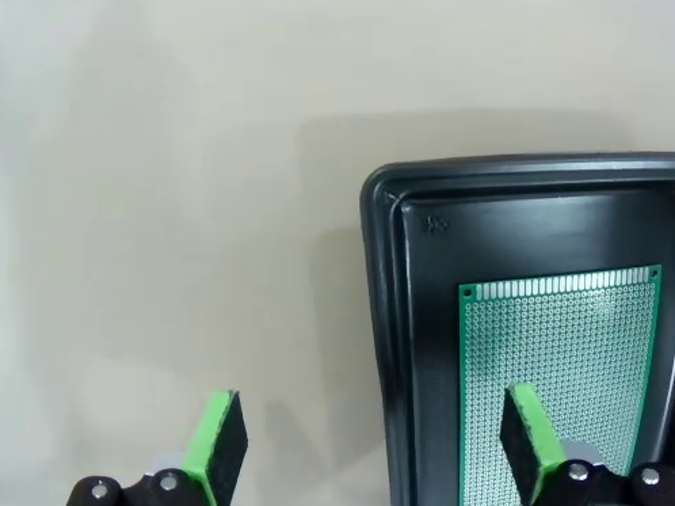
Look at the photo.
Could you check if the board located at <559, 376> is closer to the camera than 4 inches?

No.

Guess how far the surface at <431, 411> is from the lens. Roughly is fine.

7 inches.

Say the depth of the surface at <582, 373>. Roughly is fine.

7 inches.

